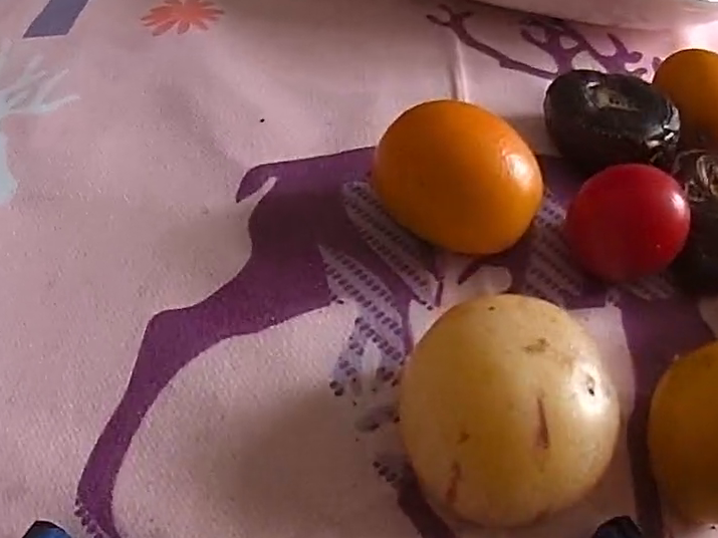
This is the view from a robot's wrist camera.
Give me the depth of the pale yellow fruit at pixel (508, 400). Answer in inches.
Approximately 3.7 in.
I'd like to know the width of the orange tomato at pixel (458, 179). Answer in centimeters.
Approximately 3.9 cm.
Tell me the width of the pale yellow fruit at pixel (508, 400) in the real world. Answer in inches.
Approximately 1.5 in.
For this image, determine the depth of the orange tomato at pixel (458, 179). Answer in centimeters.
Approximately 13.0 cm.
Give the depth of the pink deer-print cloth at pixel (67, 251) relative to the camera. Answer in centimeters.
Approximately 15.1 cm.
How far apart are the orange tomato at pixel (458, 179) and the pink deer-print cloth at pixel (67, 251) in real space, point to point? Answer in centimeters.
Approximately 10.0 cm.
